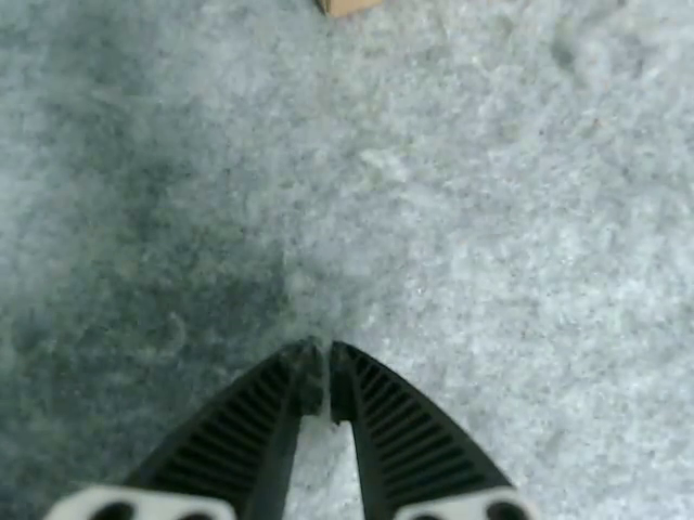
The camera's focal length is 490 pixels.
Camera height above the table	14 centimetres
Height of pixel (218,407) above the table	4 centimetres
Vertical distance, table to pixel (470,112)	0 centimetres
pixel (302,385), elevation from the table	2 centimetres
